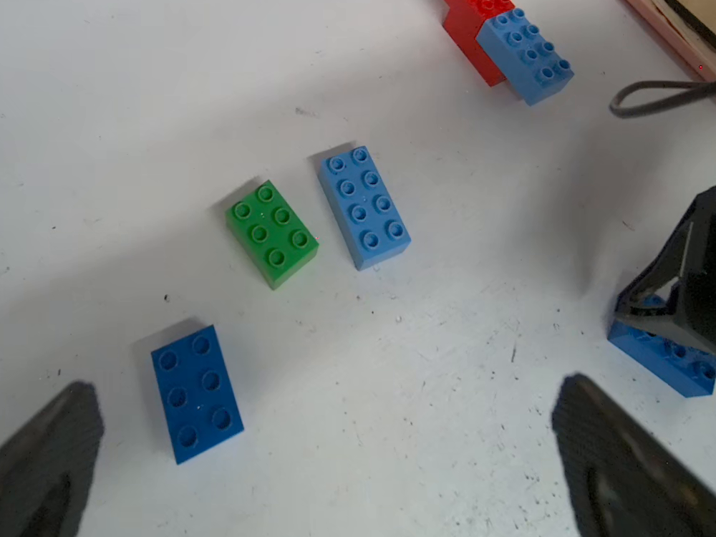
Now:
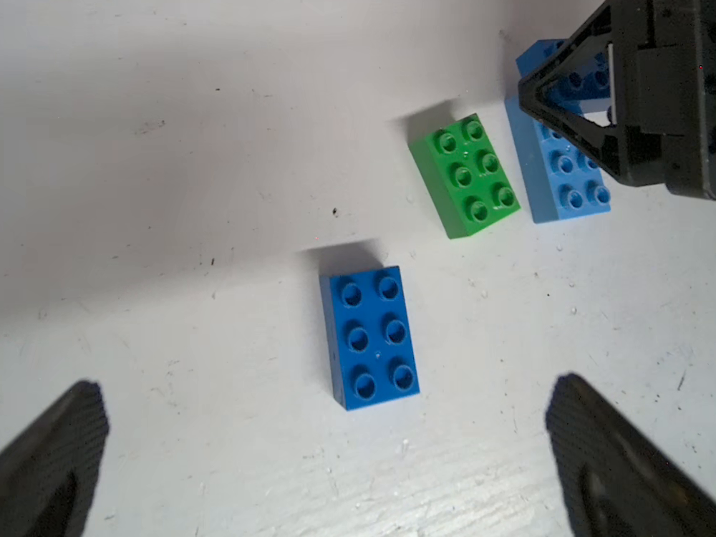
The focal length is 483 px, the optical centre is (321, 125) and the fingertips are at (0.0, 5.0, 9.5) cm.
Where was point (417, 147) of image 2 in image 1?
[229, 223]
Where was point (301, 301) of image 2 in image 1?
[140, 383]
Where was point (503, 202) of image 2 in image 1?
[299, 244]
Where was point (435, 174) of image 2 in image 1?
[244, 239]
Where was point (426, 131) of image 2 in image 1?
[228, 207]
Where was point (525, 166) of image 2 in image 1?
[338, 218]
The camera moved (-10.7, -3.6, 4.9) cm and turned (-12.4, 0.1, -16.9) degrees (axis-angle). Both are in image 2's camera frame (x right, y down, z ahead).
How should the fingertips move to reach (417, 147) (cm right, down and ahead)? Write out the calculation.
Same point in image 1: (229, 223)
Lens distortion: small
With the camera's turn undone = (229, 223) rotated by (12.4, -0.1, 16.9) degrees = (220, 88)
Parallax in x = 220 - 417 = -197 px
Pixels from centre = 220 - 321 = -101 px
Depth = (focal length * move right - pixels from centre * move ahead) / parallax = (483 * (-10.7) - (-101) * 4.9) / (-197) = (-5168.1 - (-494.9)) / (-197) = -4673.2 / (-197) = 23.7 cm
Right of the camera = (x - centre x) * depth / focal length = (417 - 321) * 23.7 / 483 = 4.7 cm
Down from the camera = (y - centre y) * depth / focal length = (147 - 125) * 23.7 / 483 = 1.1 cm
Offset = (right, down, depth) - fingertips = (4.7, 1.1, 23.7) - (0.0, 5.0, 9.5) = (4.7, -3.9, 14.2) cm
Would the fingertips close on that exact spot? no
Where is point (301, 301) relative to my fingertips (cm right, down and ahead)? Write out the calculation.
Same point in image 1: (140, 383)
Lens distortion: small
With the camera's turn undone = (140, 383) rotated by (12.4, -0.1, 16.9) degrees = (104, 205)
Parallax in x = 104 - 301 = -197 px
Pixels from centre = 104 - 321 = -217 px
Depth = (focal length * move right - pixels from centre * move ahead) / parallax = (483 * (-10.7) - (-217) * 4.9) / (-197) = (-5168.1 - (-1063.3)) / (-197) = -4104.8 / (-197) = 20.8 cm
Right of the camera ~ -0.9 cm
Down from the camera ~ 7.1 cm
Offset = (right, down, depth) - fingertips = (-0.9, 7.1, 20.8) - (0.0, 5.0, 9.5) = (-0.9, 2.1, 11.3) cm
Would the fingertips close on that exact spot? no
